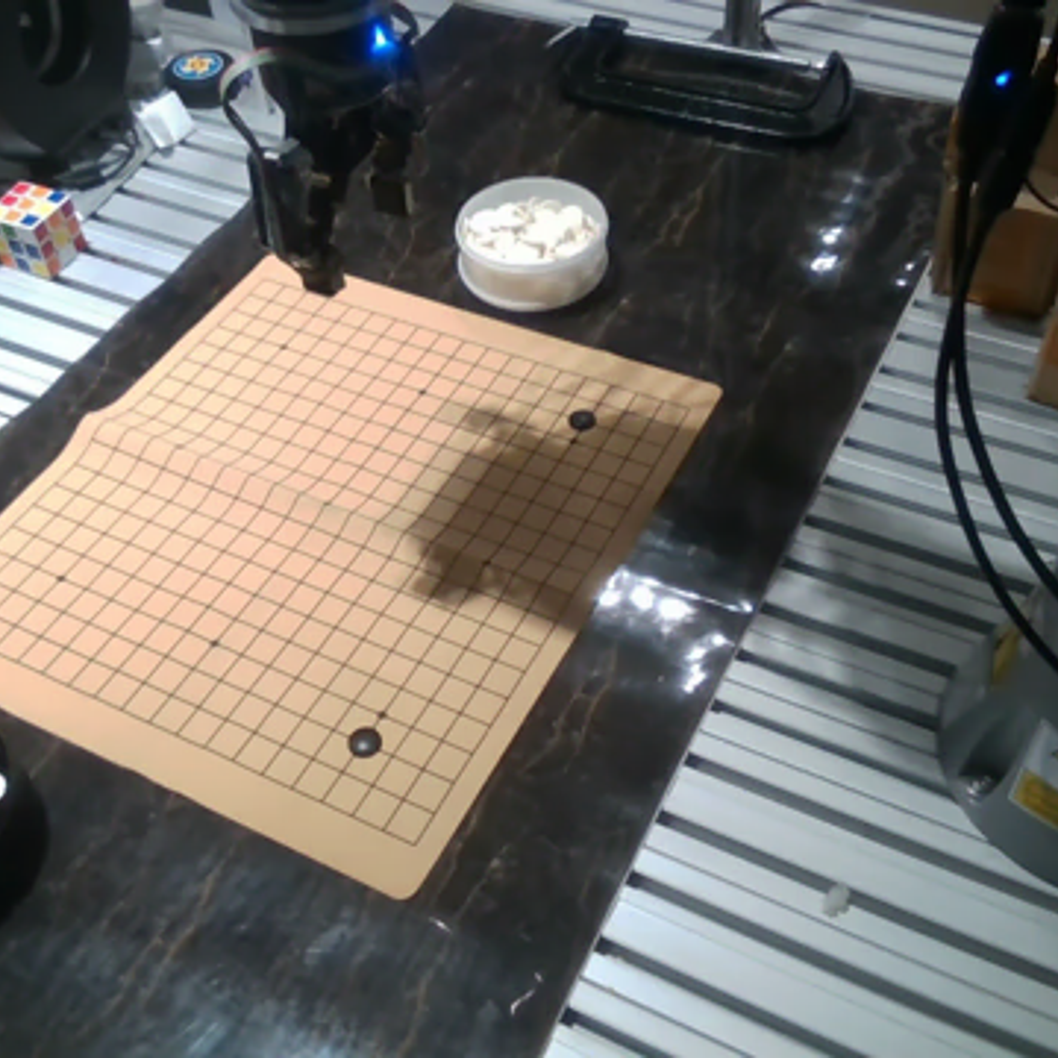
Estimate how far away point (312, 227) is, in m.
0.77
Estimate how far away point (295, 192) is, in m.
0.73
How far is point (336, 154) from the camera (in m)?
0.76
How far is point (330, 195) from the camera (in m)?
0.76
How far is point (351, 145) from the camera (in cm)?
75.8
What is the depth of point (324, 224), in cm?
77.2
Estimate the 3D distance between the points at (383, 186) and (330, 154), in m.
0.10
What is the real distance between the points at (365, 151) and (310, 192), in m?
0.05
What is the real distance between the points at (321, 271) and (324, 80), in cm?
11.9
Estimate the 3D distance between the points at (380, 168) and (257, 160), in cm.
13.1
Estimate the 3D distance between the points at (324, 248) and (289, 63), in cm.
11.0
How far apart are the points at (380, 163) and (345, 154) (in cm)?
8.5
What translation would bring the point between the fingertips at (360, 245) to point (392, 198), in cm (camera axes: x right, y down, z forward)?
1.8, -3.4, 1.8
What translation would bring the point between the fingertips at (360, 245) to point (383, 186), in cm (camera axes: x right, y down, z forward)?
1.3, -4.0, 1.5
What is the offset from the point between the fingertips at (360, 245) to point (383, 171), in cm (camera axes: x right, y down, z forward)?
1.4, -4.7, 0.6
